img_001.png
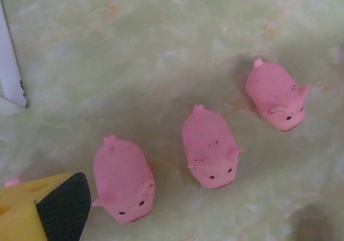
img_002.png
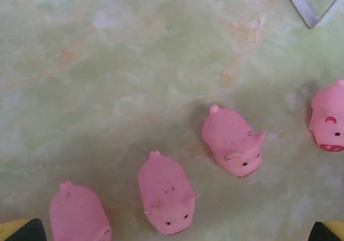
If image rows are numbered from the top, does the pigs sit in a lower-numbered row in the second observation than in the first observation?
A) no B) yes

A

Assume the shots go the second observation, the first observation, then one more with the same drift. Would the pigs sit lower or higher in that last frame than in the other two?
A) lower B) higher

B

